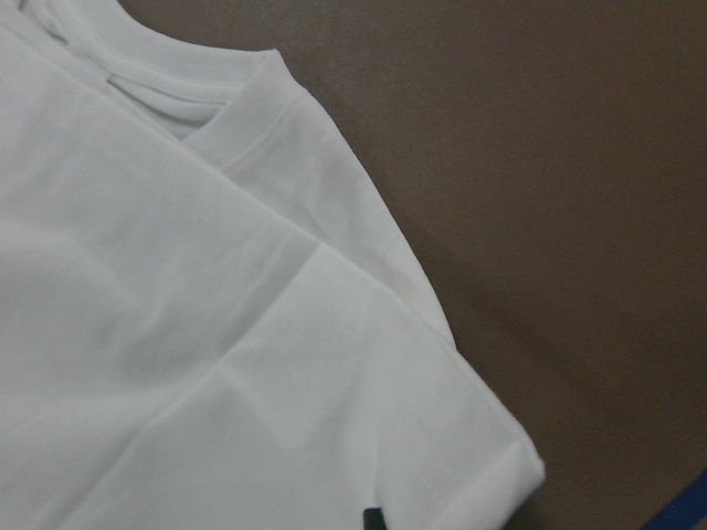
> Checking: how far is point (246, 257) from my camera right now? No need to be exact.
211 millimetres
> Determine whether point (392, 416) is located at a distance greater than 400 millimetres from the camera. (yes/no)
No
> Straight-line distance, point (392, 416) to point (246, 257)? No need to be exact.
87 millimetres
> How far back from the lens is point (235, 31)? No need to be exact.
233 millimetres
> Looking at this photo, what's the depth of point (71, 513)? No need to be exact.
205 millimetres
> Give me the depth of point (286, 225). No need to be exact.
211 millimetres
